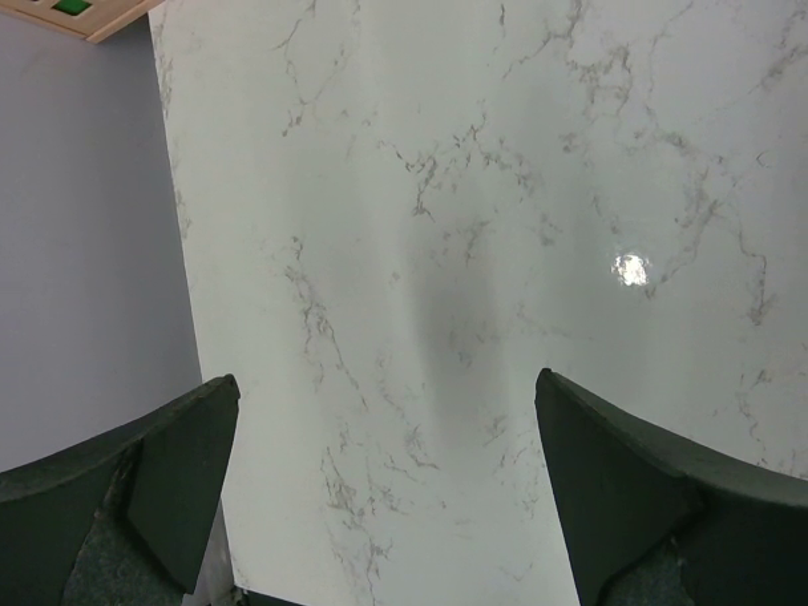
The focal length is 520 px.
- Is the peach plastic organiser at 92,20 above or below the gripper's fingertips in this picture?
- In the picture, the peach plastic organiser at 92,20 is above the gripper's fingertips.
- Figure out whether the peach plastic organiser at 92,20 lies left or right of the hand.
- The peach plastic organiser at 92,20? left.
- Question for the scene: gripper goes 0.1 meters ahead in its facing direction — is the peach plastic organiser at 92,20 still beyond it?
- yes
